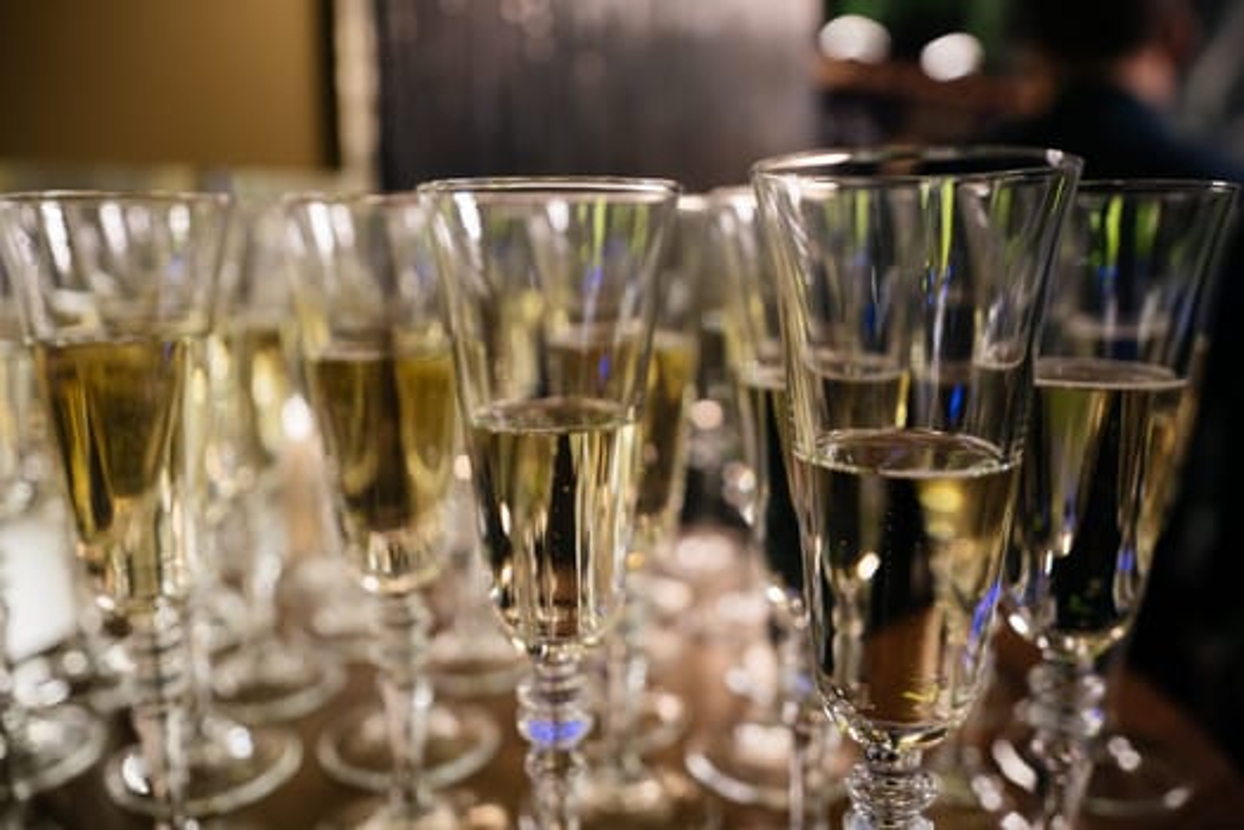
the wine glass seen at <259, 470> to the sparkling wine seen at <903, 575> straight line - 10 inches
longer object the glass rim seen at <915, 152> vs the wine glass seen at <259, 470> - the wine glass
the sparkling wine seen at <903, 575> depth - 15 inches
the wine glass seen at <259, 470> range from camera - 22 inches
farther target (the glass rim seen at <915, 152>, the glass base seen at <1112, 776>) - the glass base
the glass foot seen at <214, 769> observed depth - 20 inches
